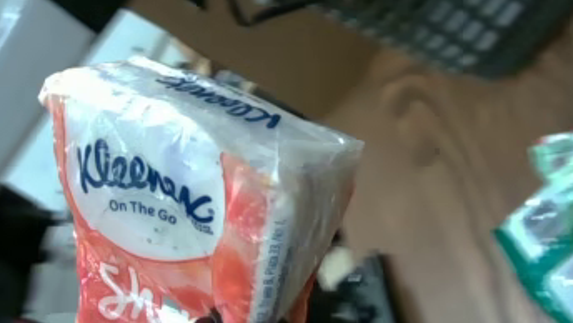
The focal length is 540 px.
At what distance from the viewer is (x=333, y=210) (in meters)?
0.10

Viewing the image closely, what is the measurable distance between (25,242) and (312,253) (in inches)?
14.77

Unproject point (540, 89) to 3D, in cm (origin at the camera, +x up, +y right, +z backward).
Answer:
(7.3, 25.3, -55.9)

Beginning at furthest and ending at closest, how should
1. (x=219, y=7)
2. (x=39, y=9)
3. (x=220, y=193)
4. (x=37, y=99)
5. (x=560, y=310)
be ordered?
(x=219, y=7) → (x=560, y=310) → (x=37, y=99) → (x=39, y=9) → (x=220, y=193)

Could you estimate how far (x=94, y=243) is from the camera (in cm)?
10.5

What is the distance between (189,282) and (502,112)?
1.840 ft

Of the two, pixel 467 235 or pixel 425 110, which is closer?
pixel 467 235

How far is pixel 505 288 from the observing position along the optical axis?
1.591 ft

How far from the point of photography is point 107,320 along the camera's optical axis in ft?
0.36

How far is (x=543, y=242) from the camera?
1.499 feet

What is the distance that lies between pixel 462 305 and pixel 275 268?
1.570 feet

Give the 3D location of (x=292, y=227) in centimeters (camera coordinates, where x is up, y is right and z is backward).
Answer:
(-1.0, 0.1, -8.2)

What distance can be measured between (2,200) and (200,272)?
36.4cm

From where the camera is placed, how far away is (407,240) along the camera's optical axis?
24.93 inches

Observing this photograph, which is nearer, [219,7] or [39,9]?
[39,9]

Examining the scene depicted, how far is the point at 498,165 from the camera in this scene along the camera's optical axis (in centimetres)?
56.1

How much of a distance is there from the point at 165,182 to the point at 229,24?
0.83 meters

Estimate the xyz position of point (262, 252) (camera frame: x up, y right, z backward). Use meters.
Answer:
(-0.014, -0.004, -0.083)

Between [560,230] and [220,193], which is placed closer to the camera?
[220,193]

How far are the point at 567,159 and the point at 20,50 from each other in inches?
15.93

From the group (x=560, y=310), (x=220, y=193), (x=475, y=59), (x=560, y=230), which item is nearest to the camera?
(x=220, y=193)

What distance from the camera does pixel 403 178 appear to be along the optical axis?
0.70 metres

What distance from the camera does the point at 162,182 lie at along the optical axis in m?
0.09
